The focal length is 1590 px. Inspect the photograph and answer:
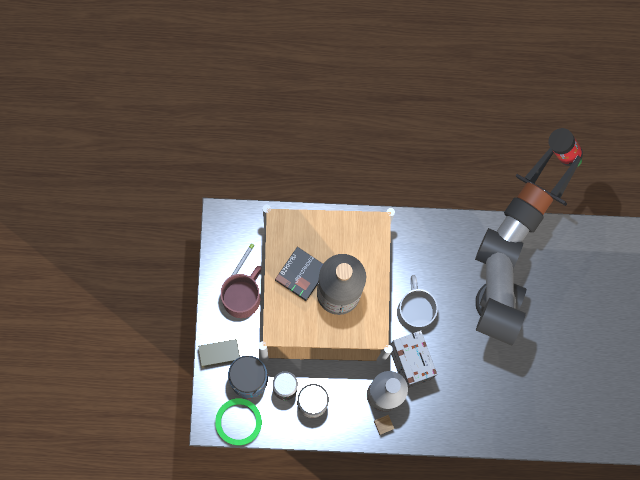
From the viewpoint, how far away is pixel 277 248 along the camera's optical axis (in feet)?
10.46

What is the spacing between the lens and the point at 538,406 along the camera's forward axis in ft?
11.29

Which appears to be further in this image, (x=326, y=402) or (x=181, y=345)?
(x=181, y=345)

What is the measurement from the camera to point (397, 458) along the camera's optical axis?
419.7 cm

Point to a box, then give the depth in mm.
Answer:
(413, 359), 3292 mm

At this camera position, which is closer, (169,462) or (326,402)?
(326,402)

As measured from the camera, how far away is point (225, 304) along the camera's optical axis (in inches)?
131.89

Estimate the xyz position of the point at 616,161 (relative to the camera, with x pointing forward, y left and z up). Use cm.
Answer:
(433.8, -81.1, 21.5)

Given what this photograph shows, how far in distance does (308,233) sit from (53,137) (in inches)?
53.11

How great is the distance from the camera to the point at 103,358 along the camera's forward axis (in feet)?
13.86

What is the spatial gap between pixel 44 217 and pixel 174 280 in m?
0.39

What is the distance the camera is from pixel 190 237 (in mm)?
4280

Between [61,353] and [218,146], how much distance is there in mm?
700

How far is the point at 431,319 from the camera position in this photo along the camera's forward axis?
3455 millimetres

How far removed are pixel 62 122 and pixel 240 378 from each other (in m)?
1.32

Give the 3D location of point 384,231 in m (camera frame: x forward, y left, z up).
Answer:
(3.200, -0.130, 0.017)

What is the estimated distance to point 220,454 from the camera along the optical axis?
4189mm

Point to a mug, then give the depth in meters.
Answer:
(417, 308), 3.465 meters
